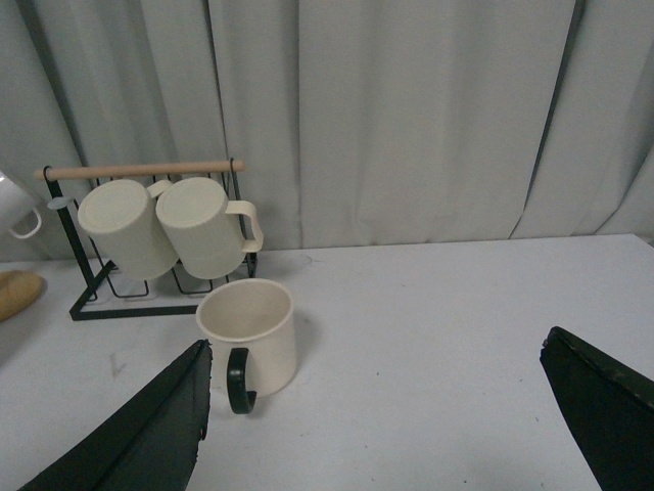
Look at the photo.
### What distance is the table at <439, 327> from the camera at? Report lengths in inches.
19.2 in, roughly.

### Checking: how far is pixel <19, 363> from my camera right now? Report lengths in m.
Somewhere near 0.455 m.

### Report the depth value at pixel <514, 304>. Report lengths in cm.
Roughly 52.4 cm.

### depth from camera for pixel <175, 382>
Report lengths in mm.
Its depth is about 82 mm.

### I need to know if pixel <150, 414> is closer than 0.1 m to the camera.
Yes

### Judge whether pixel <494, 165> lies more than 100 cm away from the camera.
No

